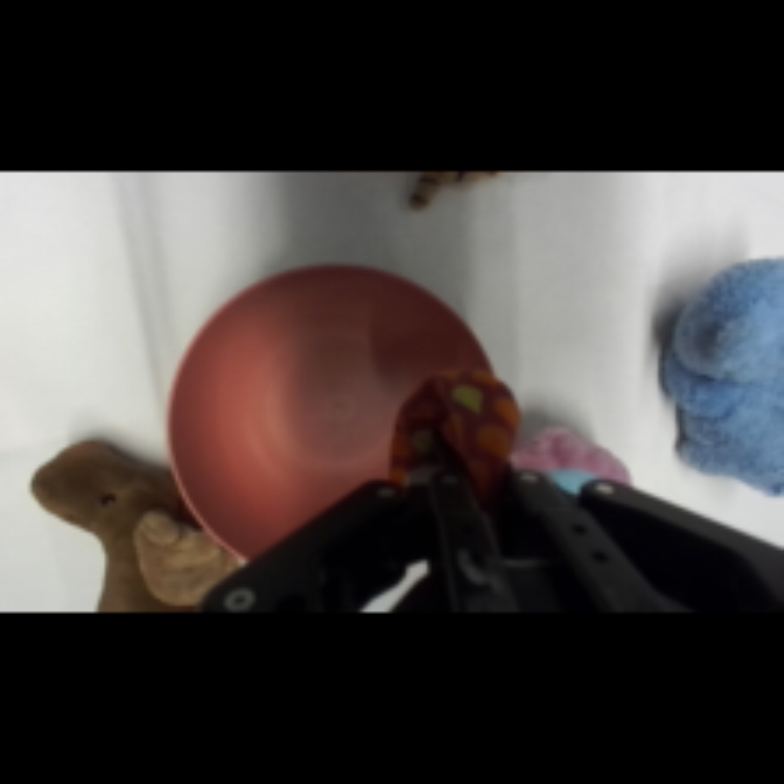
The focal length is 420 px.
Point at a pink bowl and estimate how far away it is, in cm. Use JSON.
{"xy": [288, 400], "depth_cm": 27.1}
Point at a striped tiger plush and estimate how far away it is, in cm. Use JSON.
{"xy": [425, 194], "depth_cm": 24.8}
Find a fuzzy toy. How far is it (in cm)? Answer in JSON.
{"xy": [722, 369], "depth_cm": 23.4}
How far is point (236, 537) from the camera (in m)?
0.237
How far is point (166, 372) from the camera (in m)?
0.267
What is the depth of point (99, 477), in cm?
24.2
